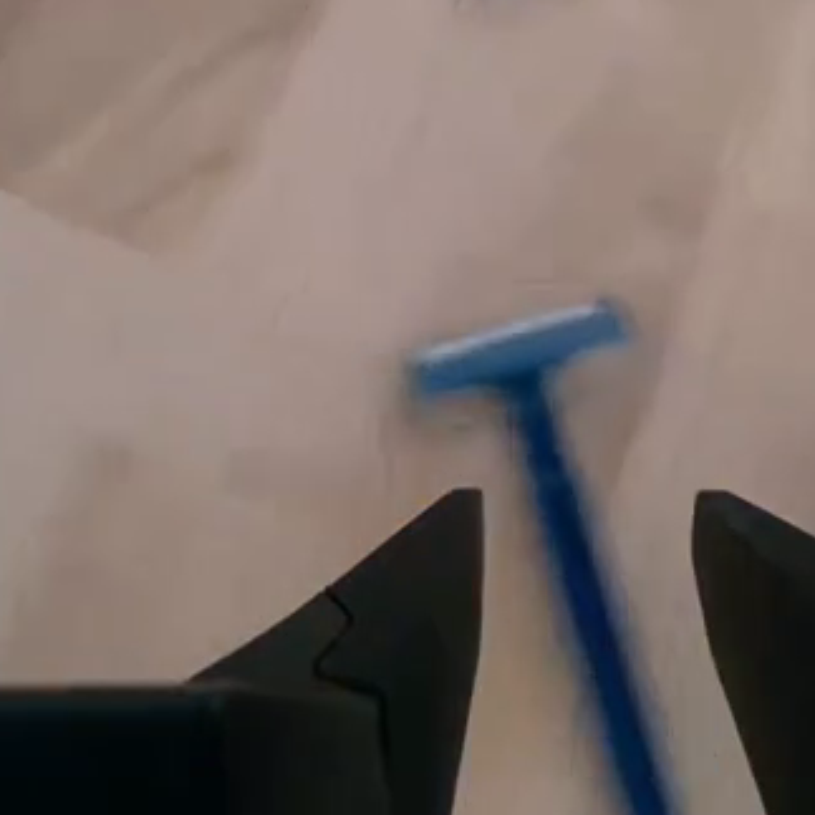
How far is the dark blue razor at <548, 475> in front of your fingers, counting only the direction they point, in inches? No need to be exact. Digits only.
2
